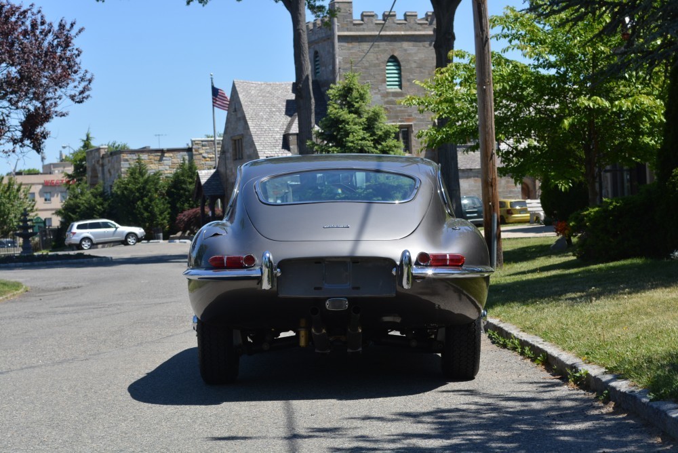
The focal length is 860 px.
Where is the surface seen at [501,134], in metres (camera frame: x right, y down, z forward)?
(3.33, -1.88, 17.55)

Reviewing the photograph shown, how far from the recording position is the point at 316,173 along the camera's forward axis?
6.68m

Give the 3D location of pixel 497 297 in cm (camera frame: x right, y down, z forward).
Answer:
(203, 91, 1099)

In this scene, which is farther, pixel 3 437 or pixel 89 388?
pixel 89 388

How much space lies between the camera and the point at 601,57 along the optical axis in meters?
16.7

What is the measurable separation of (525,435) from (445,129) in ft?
44.5

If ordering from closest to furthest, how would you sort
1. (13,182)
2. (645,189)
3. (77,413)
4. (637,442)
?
(637,442), (77,413), (645,189), (13,182)

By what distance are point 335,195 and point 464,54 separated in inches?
485

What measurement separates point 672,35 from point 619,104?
7438mm

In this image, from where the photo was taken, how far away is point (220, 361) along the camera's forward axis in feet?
20.7

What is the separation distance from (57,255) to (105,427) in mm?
27905

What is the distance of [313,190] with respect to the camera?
6.48 metres

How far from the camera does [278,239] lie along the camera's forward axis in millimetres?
5824

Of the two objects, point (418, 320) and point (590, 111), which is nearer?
point (418, 320)

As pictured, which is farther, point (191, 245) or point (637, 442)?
point (191, 245)

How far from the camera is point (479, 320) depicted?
6.31m

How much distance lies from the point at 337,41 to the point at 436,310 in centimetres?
4336

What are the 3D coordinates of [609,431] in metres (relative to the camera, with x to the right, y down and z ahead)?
(1.53, 1.16, 4.84)

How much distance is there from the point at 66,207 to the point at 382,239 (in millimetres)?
54126

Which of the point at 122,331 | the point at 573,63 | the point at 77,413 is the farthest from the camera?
the point at 573,63

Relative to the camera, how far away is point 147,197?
2072 inches

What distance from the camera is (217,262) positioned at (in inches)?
230

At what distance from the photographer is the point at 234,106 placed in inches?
1960
